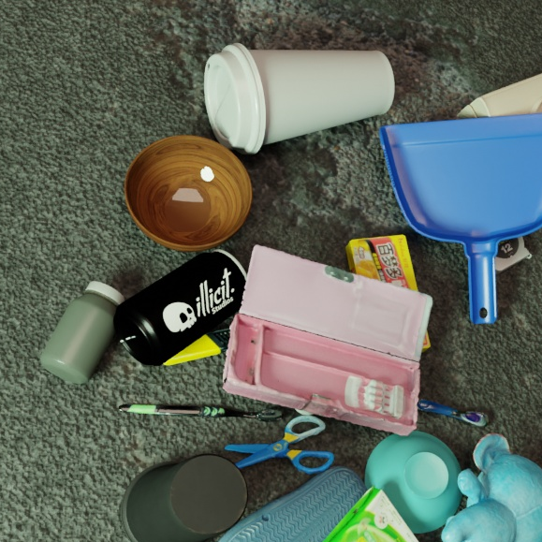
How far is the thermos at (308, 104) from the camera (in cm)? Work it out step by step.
Opposite edges: (203, 98), (393, 98)
True size across the line of sight ~ 23.9 cm
Size in the image = 393 - 203 = 190 px
Focal length ~ 860 px
Distance from the camera = focal length * true size / size in the image = 860 * 23.9 / 190 = 108.2 cm
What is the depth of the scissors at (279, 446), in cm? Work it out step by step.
Opposite edges: (235, 465), (325, 427)
True size across the line of sight ~ 11.2 cm
Size in the image = sqrt((325 - 235)**2 + (465 - 427)**2) = 98 px
Distance from the camera = focal length * true size / size in the image = 860 * 11.2 / 98 = 98.3 cm
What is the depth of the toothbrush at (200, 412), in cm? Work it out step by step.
Opposite edges: (117, 407), (283, 415)
True size across the line of sight ~ 19.0 cm
Size in the image = sqrt((283 - 117)**2 + (415 - 407)**2) = 166 px
Distance from the camera = focal length * true size / size in the image = 860 * 19.0 / 166 = 98.4 cm
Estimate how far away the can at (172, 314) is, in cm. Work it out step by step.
Opposite edges: (123, 344), (242, 267)
True size across the line of sight ~ 16.1 cm
Size in the image = sqrt((242 - 123)**2 + (344 - 267)**2) = 142 px
Distance from the camera = focal length * true size / size in the image = 860 * 16.1 / 142 = 97.5 cm
